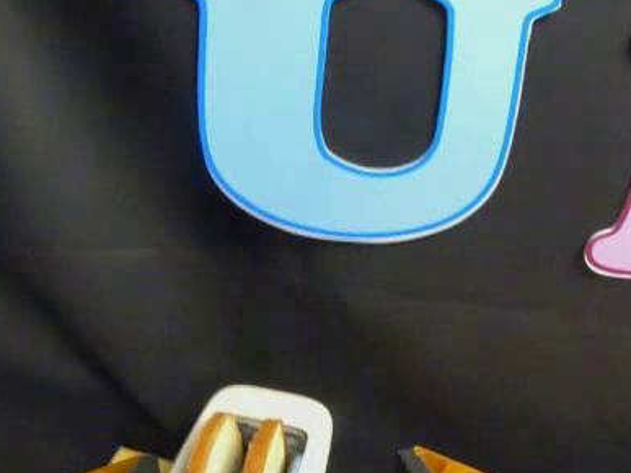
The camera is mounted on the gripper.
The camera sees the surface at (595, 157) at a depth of 17.1 inches.
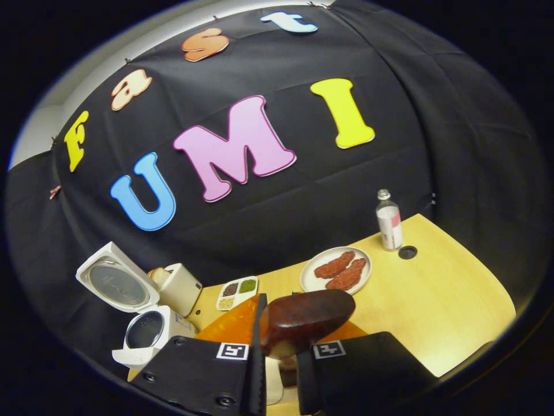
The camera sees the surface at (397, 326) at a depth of 9.0 inches.
